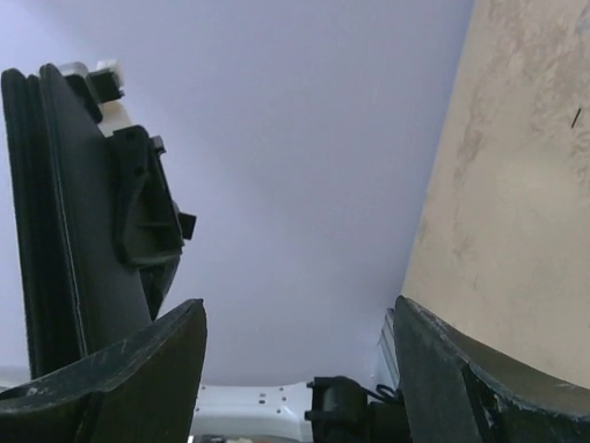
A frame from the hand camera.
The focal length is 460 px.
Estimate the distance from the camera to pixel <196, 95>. Seen from the camera, pixel <196, 95> lies at a depth of 0.799 m.
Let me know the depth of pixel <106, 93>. From the look of it, pixel <106, 93> is 0.355 m from the camera.
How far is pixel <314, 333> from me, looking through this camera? The range from the camera to pixel <314, 333> is 0.898 m.
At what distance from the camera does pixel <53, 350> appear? Pixel <53, 350> lies at roughly 0.192 m from the camera.
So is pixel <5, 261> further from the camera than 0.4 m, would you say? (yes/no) yes
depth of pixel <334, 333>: Pixel <334, 333> is at a depth of 0.898 m.
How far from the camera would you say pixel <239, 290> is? The camera depth at pixel <239, 290> is 0.878 m.
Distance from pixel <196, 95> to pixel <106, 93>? The 3D distance between pixel <106, 93> and pixel <196, 95> comes to 0.460 m.
